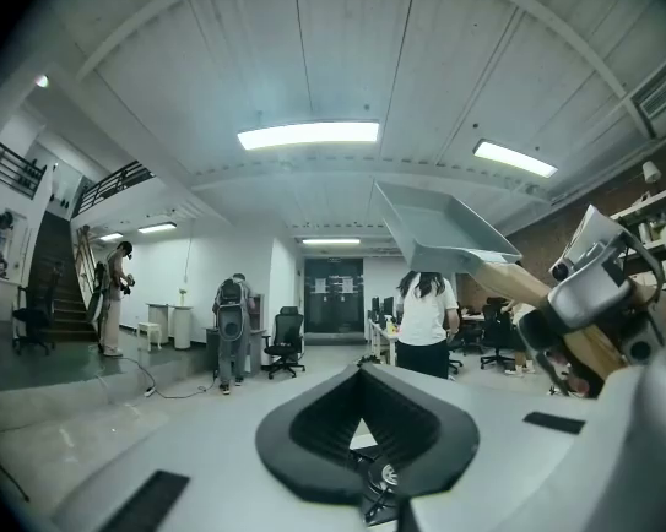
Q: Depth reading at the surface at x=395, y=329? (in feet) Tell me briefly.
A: Roughly 7.1 feet from the viewpoint.
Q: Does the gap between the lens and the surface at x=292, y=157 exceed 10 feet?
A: Nope.
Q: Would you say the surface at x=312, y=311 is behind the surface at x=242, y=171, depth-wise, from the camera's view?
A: Yep.
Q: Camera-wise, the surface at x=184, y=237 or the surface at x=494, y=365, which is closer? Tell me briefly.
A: the surface at x=494, y=365
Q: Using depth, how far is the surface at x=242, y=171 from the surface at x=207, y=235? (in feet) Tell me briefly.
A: ~6.2 feet
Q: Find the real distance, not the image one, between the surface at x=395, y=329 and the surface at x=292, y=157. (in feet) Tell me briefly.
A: Looks like 8.0 feet.
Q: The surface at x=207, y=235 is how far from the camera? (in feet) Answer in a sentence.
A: It's 11.0 feet away.
